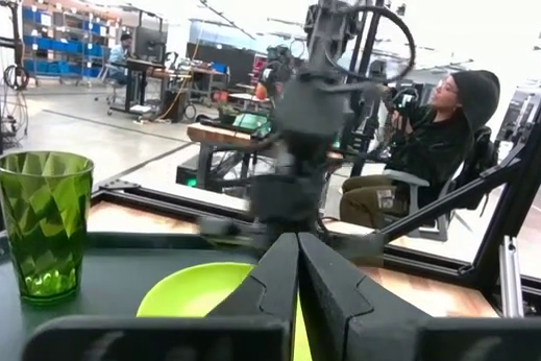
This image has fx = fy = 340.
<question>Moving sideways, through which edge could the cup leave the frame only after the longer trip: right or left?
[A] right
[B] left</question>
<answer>A</answer>
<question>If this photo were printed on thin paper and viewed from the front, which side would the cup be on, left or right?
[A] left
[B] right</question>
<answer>A</answer>
